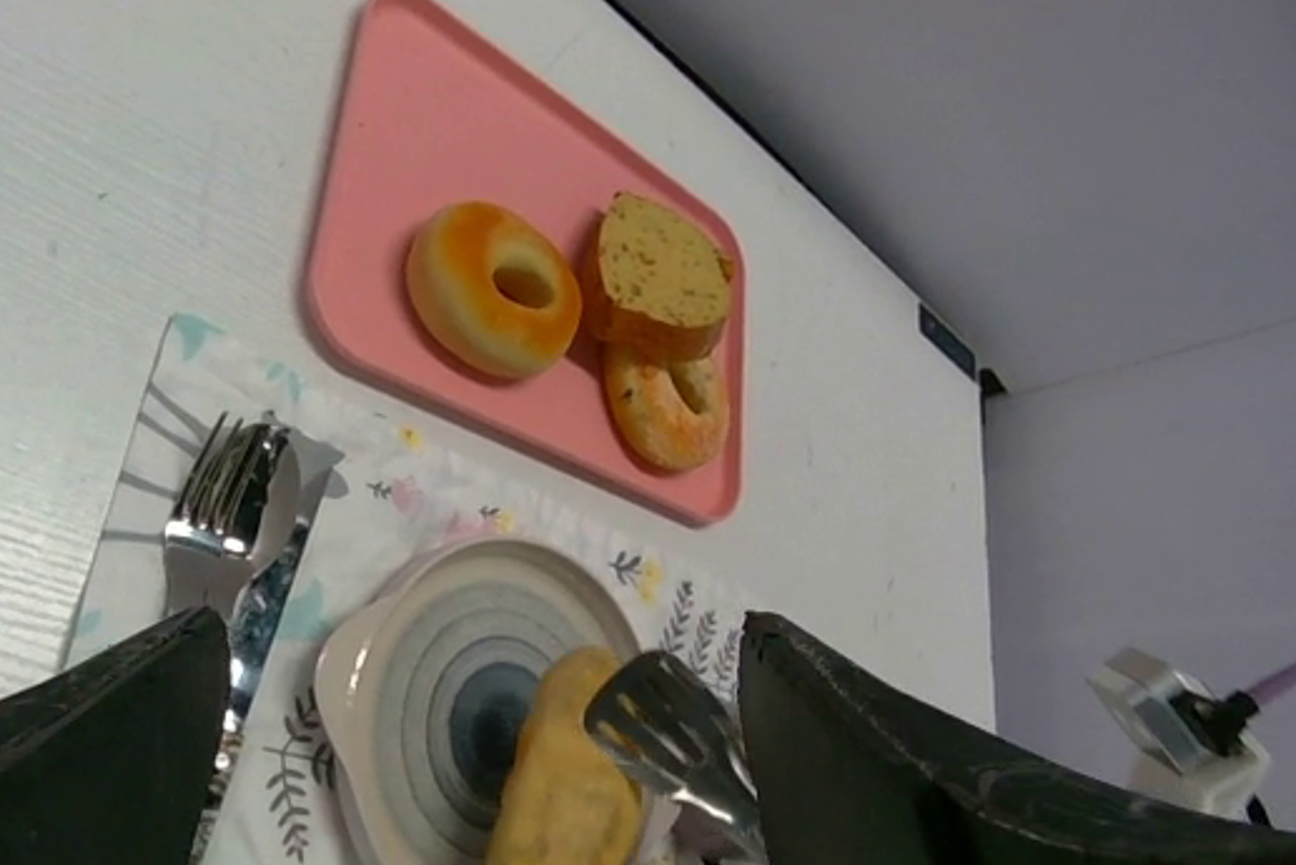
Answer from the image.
The orange donut seen at 492,289 measures 92 millimetres across.
The brown-flecked bread chunk seen at 653,277 is roughly 83 millimetres across.
Along the camera's viewing axis, the pink tray seen at 447,124 is 524 millimetres out.
